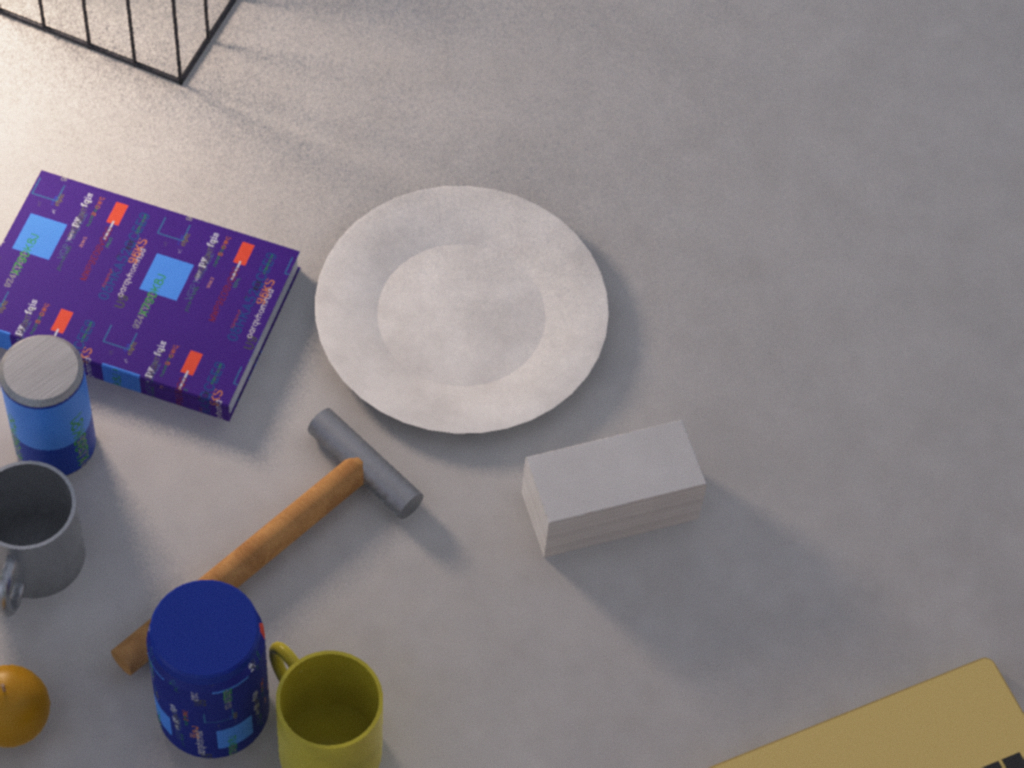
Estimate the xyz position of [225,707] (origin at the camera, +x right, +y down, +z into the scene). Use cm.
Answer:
(-21.2, 23.9, 195.1)

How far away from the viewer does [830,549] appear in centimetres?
215.4

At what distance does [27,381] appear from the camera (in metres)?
2.055

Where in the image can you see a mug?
(37, 533)

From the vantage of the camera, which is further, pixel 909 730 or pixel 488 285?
pixel 488 285

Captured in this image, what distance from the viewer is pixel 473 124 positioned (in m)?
2.356

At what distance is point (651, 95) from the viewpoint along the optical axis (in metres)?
2.382

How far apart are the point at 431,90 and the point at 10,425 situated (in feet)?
1.691

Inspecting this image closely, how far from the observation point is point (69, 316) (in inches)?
86.65

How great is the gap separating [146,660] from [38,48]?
0.623 meters

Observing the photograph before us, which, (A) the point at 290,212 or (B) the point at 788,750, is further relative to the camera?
(A) the point at 290,212

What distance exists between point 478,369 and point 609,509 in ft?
0.648

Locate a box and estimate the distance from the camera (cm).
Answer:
(613, 488), 210.3 cm

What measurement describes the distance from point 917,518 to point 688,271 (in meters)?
0.298

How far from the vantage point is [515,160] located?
2338 mm

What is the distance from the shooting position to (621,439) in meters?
2.127

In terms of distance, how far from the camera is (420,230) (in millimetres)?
2283

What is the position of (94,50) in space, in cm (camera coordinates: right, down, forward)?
(-37.5, -30.0, 237.3)
